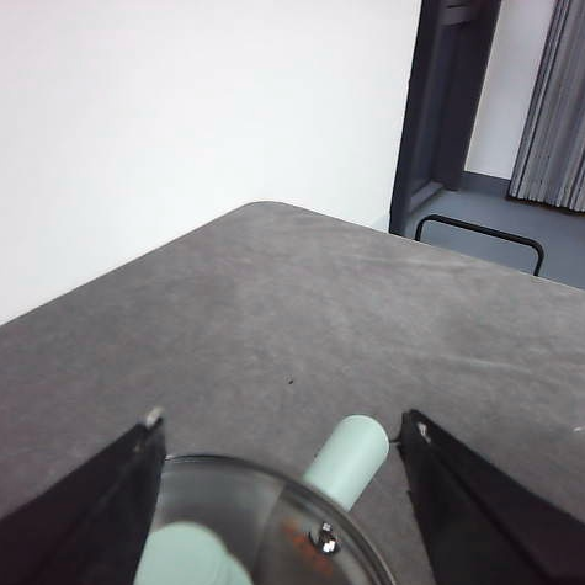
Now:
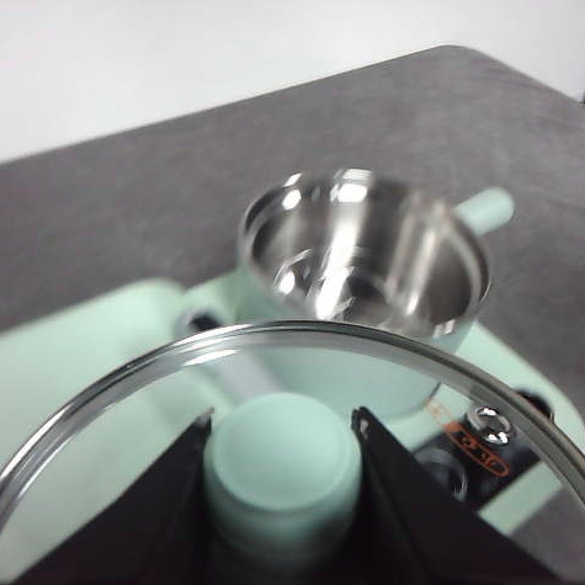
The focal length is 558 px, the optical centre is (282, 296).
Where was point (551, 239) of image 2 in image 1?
[424, 411]
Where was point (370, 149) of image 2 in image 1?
[190, 346]
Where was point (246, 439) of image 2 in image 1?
moved
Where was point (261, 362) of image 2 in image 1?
out of view
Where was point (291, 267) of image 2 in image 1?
out of view
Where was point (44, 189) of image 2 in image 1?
out of view
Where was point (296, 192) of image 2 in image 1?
hidden
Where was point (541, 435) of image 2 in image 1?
moved
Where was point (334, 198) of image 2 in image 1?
hidden
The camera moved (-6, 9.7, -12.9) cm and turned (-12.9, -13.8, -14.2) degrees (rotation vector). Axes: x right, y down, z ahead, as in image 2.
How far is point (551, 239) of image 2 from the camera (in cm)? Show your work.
Match in image 1: (424, 411)
Lens distortion: small
Corrected for the turn = (424, 411) rotated by (12.9, 13.8, 14.2) degrees = (552, 339)
Disparity in y = 339 − 239 = 100 px
Pixels from centre = 339 − 296 = 43 px
Depth = (focal length × move down − pixels from centre × move ahead) / disparity = (558 × 9.7 − 43 × (-12.9)) / 100 = (5412.6 − (-554.7)) / 100 = 5967.3 / 100 = 59.7 cm
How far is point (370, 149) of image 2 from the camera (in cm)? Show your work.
Match in image 1: (190, 346)
Lens distortion: small
Corrected for the turn = (190, 346) rotated by (12.9, 13.8, 14.2) degrees = (331, 213)
Disparity in y = 213 − 149 = 64 px
Pixels from centre = 213 − 296 = -83 px
Depth = (focal length × move down − pixels from centre × move ahead) / disparity = (558 × 9.7 − (-83) × (-12.9)) / 64 = (5412.6 − 1070.7) / 64 = 4341.9 / 64 = 67.8 cm
